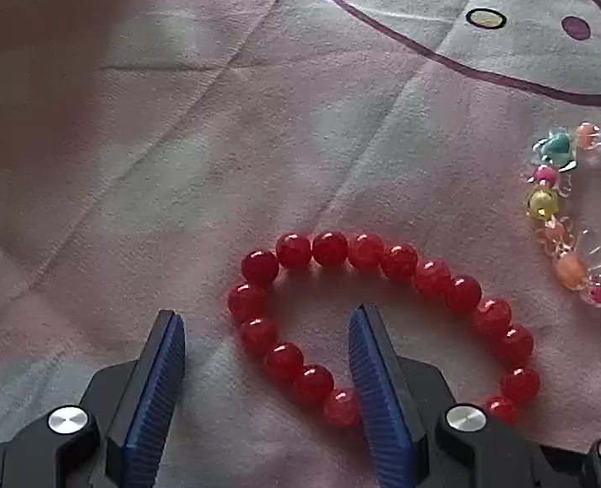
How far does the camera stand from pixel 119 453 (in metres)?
0.07

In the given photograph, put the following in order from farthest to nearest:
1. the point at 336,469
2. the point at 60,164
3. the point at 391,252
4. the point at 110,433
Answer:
the point at 60,164 > the point at 391,252 > the point at 336,469 > the point at 110,433

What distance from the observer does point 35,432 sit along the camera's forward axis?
7.1 cm

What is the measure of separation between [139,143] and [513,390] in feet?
0.44

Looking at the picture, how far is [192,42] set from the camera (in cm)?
18.5

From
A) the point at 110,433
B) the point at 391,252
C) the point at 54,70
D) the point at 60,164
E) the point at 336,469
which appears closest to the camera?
the point at 110,433

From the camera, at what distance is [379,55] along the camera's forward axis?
172mm

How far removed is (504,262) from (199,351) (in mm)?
84

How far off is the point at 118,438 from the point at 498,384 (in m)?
0.09

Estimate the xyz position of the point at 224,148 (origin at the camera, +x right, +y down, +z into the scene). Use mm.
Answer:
(-24, -30, 160)

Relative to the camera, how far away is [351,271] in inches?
5.52

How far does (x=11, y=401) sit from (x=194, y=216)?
0.248ft

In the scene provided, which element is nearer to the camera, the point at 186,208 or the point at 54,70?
the point at 186,208

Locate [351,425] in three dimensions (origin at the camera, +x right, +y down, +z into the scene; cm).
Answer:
(1.2, 4.3, 11.9)

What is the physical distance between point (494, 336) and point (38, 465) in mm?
106

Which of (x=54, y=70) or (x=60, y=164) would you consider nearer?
(x=60, y=164)

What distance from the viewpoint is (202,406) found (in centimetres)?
12.4

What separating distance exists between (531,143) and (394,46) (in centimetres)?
6.0

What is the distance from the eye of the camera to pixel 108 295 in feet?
0.45

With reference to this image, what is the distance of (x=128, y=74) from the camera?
7.04 inches

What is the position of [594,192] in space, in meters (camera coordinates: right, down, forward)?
(0.089, -0.013, 0.138)

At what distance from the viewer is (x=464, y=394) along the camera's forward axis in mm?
122

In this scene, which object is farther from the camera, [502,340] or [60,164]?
[60,164]
